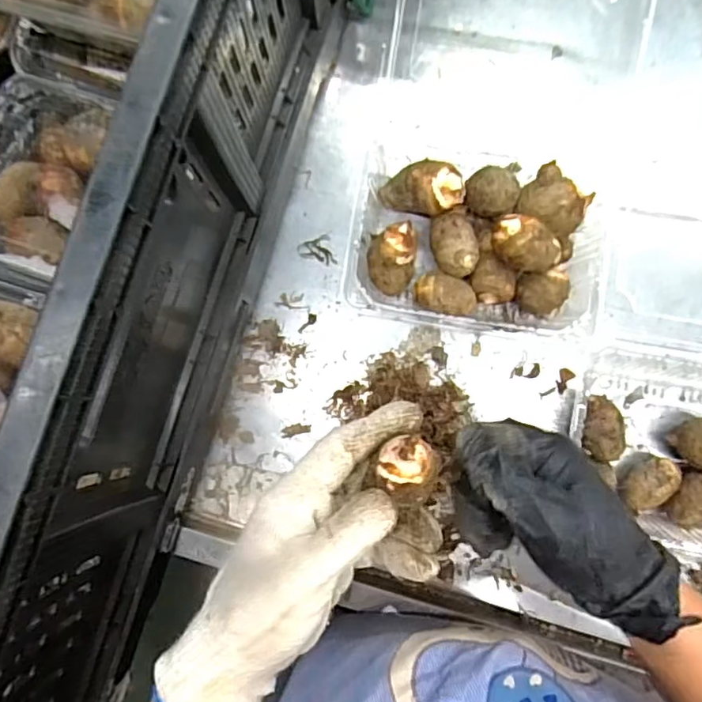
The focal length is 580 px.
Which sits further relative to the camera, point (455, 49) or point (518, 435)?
point (455, 49)

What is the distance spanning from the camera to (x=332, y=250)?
1.455 feet

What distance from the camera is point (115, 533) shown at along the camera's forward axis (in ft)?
1.095

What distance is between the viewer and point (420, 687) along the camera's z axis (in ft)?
1.041

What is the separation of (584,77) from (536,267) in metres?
0.178

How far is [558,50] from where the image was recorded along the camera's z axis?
0.452 m

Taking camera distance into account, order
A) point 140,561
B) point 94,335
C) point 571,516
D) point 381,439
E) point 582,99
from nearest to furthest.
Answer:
point 94,335, point 571,516, point 381,439, point 140,561, point 582,99

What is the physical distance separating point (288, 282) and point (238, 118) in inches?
5.38

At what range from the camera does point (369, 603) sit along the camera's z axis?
409 mm

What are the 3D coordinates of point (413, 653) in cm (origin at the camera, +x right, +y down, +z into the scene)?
(3.6, 17.5, 33.7)

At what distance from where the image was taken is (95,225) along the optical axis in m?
0.201

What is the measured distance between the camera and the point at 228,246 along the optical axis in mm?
372

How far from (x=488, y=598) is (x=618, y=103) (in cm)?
39.0

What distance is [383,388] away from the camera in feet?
1.411

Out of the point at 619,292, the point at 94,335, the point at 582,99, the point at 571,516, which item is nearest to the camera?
the point at 94,335

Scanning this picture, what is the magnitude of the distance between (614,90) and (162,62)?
0.379 m

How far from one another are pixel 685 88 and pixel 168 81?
421mm

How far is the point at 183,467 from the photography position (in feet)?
1.245

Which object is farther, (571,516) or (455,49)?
(455,49)

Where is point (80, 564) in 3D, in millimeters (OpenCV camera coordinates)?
(-138, 109, 299)

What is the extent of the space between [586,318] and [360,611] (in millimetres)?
252

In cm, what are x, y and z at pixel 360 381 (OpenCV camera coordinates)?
(0.7, 2.3, 43.7)

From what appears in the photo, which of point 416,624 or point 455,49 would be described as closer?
point 416,624
